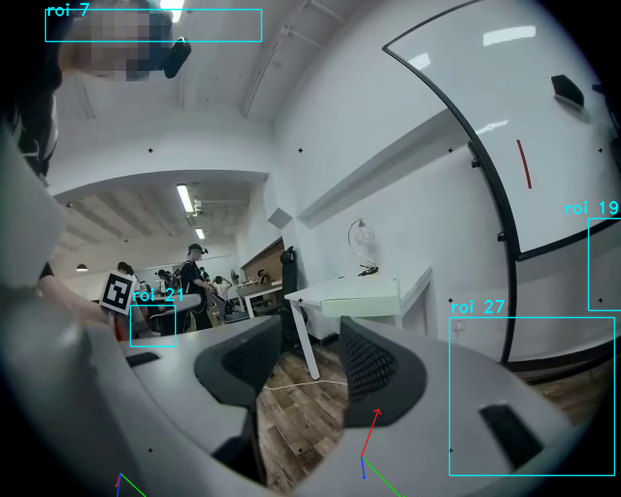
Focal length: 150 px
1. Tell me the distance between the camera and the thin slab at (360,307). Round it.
0.4 meters
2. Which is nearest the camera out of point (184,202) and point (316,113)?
point (316,113)
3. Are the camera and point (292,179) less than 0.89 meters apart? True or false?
false
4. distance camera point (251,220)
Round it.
3.5 meters
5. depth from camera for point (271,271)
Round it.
3.1 meters
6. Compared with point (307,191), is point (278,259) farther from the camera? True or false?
true
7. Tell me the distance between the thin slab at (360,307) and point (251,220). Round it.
3.6 meters
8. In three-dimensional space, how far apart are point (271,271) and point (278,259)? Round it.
0.6 meters
